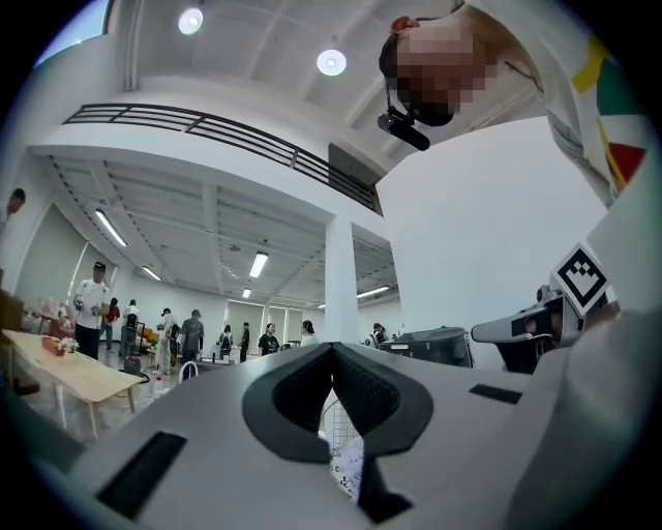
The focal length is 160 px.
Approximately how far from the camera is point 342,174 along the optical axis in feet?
8.244

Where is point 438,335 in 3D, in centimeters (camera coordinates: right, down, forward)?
(67.8, 43.4, 81.6)

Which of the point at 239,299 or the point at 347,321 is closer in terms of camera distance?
the point at 347,321

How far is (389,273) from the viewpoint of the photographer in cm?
401.1

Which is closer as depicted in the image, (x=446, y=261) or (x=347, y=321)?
(x=347, y=321)

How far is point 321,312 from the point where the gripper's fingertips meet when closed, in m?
5.921

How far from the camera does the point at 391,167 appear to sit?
4026mm

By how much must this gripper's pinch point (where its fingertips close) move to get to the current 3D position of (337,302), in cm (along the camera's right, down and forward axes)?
(6.4, 26.3, 123.1)

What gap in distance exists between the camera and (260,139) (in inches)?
69.24

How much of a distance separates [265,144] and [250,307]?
4689 millimetres

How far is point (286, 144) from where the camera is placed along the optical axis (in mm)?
2000

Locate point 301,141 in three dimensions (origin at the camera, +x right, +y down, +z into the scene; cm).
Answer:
(-53.7, -241.7, 252.2)

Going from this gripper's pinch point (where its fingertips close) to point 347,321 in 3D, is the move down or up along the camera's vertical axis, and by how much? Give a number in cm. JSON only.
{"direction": "down", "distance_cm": 41.8}

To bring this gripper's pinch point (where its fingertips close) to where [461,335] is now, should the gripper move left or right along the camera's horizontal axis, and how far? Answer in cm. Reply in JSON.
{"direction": "right", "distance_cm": 84.5}

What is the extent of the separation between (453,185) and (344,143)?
2.599 metres

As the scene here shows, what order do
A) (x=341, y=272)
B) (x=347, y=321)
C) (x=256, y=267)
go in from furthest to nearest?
(x=256, y=267) > (x=341, y=272) > (x=347, y=321)

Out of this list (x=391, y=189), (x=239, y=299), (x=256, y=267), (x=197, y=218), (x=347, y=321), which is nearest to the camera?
(x=347, y=321)

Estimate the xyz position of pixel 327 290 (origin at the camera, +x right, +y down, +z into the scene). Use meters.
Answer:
(-0.021, 0.237, 1.535)

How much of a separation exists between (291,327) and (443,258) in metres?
4.790

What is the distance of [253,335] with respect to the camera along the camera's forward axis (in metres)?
4.551

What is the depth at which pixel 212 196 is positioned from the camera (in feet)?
5.013

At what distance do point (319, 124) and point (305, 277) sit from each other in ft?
12.126

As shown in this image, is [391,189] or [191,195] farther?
[391,189]

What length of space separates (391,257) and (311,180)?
2.269 metres

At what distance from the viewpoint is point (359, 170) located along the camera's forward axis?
480.0cm

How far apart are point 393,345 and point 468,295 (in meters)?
1.040

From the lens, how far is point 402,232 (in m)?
2.099
